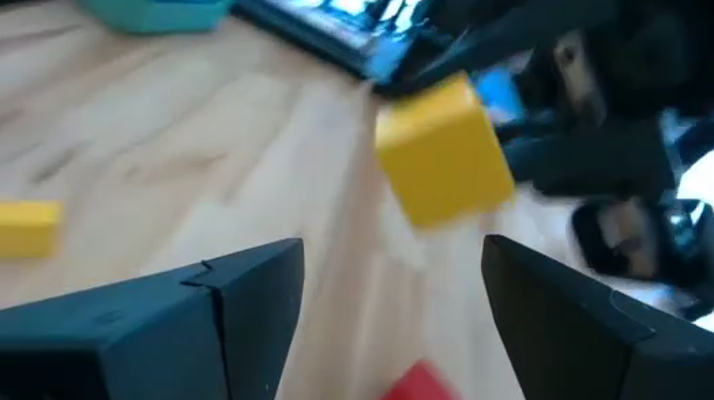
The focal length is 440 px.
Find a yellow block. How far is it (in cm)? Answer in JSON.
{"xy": [436, 143], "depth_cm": 11.6}
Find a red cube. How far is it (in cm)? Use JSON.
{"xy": [421, 399], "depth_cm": 22.6}
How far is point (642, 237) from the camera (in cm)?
17.7
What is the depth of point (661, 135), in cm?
14.7
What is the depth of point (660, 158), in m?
0.148
